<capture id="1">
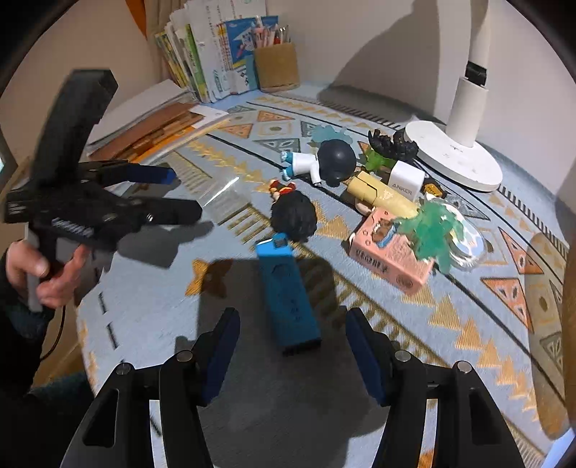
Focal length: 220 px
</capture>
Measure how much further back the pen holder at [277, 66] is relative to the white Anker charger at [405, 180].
0.185 meters farther.
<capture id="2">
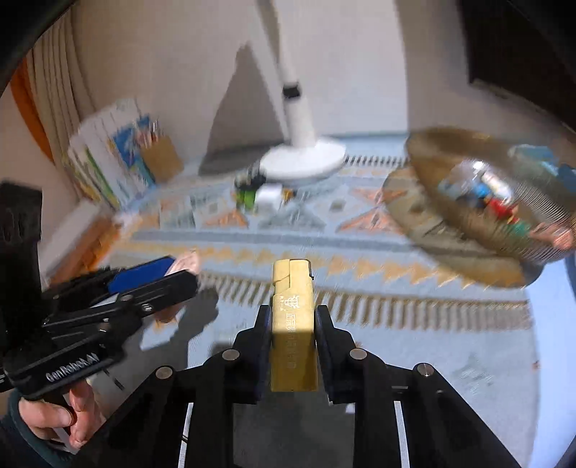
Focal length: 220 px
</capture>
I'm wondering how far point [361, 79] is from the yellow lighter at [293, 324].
Just about 0.432 meters.
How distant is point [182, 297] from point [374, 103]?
Close to 0.441 meters.
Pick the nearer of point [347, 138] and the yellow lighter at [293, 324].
It's the yellow lighter at [293, 324].
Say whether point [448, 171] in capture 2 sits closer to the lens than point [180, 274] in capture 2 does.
Nope
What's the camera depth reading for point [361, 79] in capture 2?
That's 0.300 meters.
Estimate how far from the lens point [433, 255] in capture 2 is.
I'd say 0.187 meters.
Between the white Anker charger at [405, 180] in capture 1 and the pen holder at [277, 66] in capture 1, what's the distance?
roughly 0.410 meters
